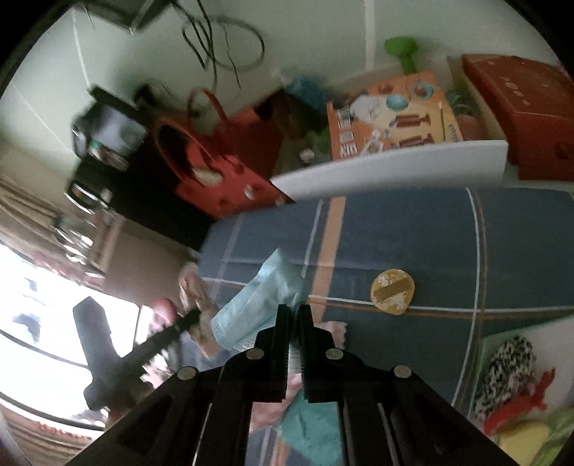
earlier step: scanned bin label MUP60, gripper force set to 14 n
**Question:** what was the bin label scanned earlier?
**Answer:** it was MUP60

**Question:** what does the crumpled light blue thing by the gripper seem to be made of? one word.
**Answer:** fabric

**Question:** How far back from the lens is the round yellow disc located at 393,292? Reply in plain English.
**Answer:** Close to 21.5 cm.

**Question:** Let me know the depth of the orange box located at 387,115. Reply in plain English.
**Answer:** 28.8 cm, roughly.

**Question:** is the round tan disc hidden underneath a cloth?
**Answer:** no, it's lying out in the open on the dark striped surface.

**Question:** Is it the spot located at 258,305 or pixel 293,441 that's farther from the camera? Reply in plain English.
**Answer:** pixel 293,441

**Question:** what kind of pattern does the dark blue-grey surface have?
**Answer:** it has stripes running along it, some pale and one wider tan one.

